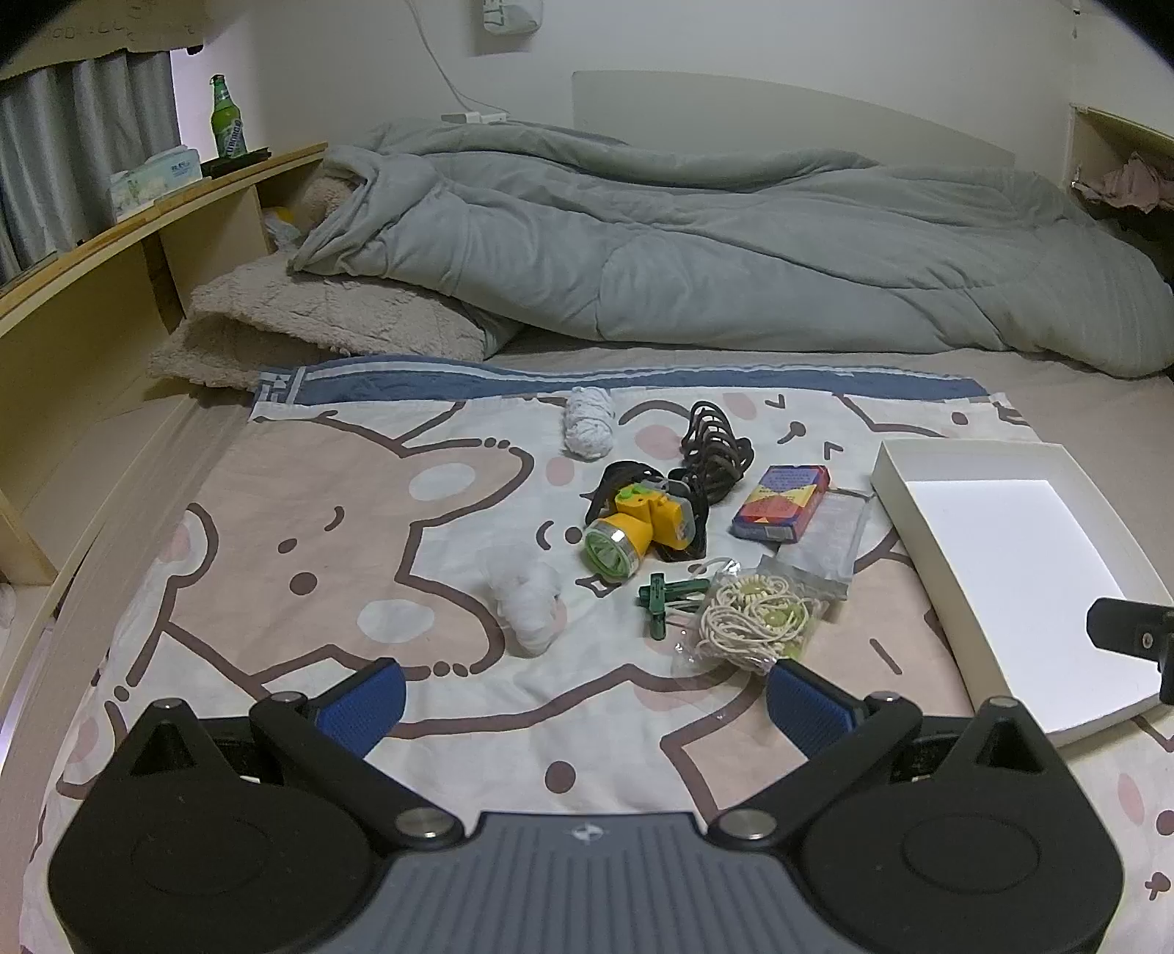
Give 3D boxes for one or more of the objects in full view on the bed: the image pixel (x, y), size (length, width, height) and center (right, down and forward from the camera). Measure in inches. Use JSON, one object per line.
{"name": "white string bundle", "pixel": [753, 621], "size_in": [3.0, 2.9, 1.3], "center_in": [4.6, 4.1, 13.7]}

